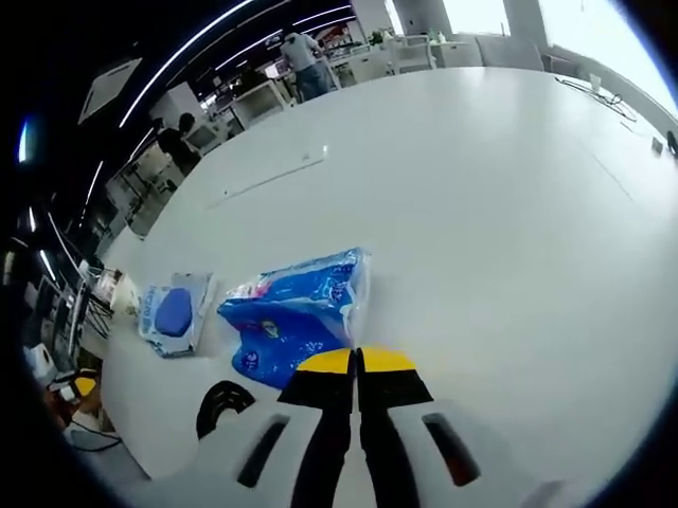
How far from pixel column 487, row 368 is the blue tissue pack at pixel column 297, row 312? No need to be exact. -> 5 in
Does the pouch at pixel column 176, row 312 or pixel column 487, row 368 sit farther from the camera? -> The pouch at pixel column 176, row 312
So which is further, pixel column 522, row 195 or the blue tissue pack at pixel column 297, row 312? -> Pixel column 522, row 195
